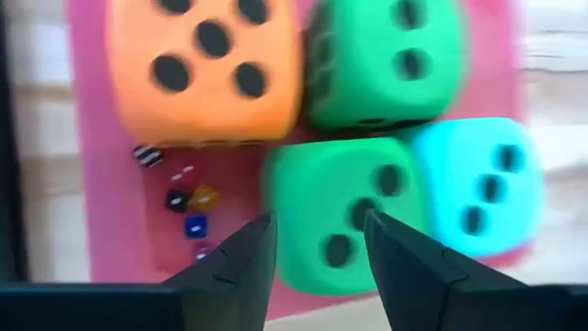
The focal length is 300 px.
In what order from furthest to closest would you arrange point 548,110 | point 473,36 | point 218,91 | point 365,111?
point 548,110, point 473,36, point 365,111, point 218,91

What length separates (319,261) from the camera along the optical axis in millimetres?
141

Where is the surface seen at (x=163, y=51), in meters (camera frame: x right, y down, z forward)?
(-0.054, -0.048, 0.120)

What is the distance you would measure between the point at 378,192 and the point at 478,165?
6.3cm

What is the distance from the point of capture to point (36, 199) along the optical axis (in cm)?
17.8

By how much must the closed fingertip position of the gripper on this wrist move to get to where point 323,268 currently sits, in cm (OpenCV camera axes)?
(0.3, 2.9, 3.2)

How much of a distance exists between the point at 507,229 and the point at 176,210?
0.664 ft

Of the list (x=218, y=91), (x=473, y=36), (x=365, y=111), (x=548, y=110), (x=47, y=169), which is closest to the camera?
(x=218, y=91)

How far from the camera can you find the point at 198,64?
123 millimetres

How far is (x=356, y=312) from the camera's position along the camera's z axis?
0.772ft

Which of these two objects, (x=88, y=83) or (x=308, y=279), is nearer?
(x=308, y=279)

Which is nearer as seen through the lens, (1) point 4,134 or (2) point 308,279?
(2) point 308,279

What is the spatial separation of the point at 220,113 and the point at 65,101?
4.92 inches

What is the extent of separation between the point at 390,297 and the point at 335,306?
162 millimetres

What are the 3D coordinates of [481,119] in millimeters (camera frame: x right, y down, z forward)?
(105, -27, 168)

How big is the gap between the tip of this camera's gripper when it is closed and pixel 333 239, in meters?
0.037

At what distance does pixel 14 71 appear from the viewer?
0.575 ft

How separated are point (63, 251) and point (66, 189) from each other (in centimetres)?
3.8

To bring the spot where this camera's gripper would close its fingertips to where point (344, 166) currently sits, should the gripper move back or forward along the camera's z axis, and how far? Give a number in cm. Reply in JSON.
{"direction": "forward", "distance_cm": 3.4}

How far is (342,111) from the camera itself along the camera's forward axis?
6.43 inches

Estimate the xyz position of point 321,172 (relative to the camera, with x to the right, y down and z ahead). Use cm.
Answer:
(1.2, 0.2, 14.1)

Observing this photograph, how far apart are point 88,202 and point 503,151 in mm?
253

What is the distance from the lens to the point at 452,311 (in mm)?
57

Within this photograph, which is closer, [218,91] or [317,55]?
[218,91]

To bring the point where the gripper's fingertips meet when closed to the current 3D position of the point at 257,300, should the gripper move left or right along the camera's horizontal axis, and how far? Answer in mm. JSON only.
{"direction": "left", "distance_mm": 20}

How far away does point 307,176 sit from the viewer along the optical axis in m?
0.140

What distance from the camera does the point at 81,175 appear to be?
18.4 cm
